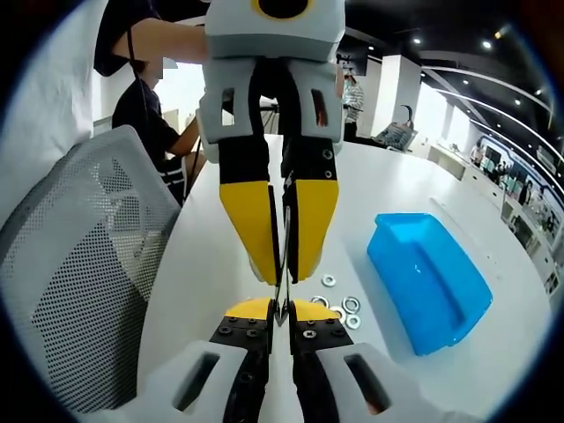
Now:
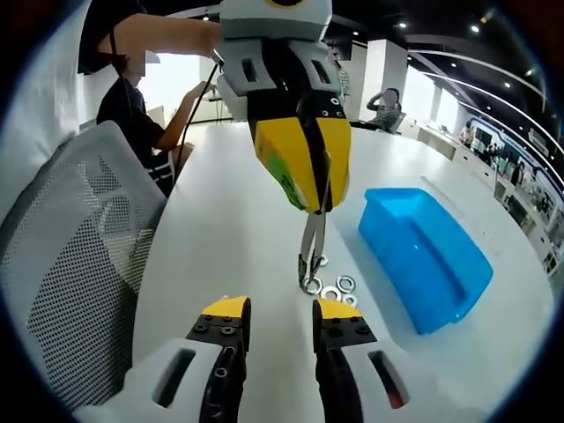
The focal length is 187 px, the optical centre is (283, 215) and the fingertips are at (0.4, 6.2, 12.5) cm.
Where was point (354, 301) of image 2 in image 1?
[358, 322]
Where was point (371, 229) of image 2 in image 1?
[379, 253]
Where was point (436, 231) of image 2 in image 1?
[441, 256]
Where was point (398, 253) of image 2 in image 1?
[403, 277]
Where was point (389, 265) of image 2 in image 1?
[394, 289]
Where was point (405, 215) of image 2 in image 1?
[412, 240]
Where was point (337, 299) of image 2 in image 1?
[341, 318]
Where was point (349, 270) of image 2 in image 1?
[355, 292]
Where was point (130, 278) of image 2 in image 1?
[139, 279]
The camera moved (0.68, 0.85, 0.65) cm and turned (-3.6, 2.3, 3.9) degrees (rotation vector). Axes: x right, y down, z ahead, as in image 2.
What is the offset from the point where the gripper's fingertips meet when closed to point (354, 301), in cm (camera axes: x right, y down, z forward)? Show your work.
In image 1: (358, 322)
Lens distortion: too large to triangulate
Depth ≈ 14.4 cm
Right of the camera ≈ 6.3 cm
Down from the camera ≈ 7.6 cm
Offset = (right, down, depth) - fingertips = (6.3, 7.6, 14.4) - (0.4, 6.2, 12.5) = (5.9, 1.4, 1.9) cm
Between the fingers? no
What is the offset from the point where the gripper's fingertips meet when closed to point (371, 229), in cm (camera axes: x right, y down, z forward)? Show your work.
In image 1: (379, 253)
Lens distortion: too large to triangulate
Depth ≈ 19.1 cm
Right of the camera ≈ 9.8 cm
Down from the camera ≈ 1.6 cm
Offset = (right, down, depth) - fingertips = (9.8, 1.6, 19.1) - (0.4, 6.2, 12.5) = (9.4, -4.6, 6.6) cm
Between the fingers? no
